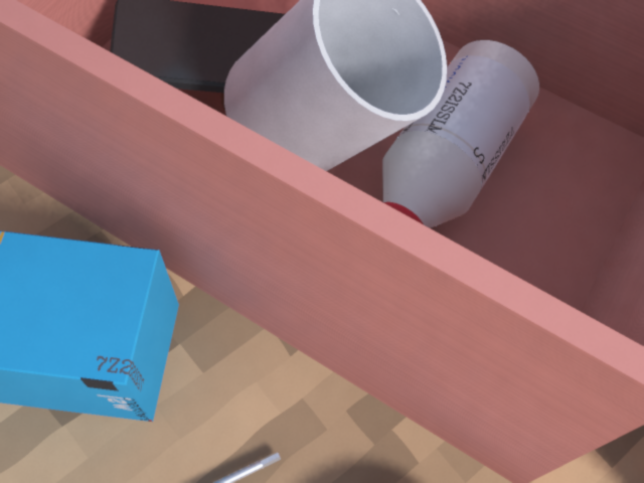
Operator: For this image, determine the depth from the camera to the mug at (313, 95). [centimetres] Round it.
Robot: Close to 34 cm.
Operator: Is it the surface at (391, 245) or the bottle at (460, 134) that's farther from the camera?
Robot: The bottle at (460, 134) is deeper.
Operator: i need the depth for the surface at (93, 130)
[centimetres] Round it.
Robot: Approximately 31 cm.
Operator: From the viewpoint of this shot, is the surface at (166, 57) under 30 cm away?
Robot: No
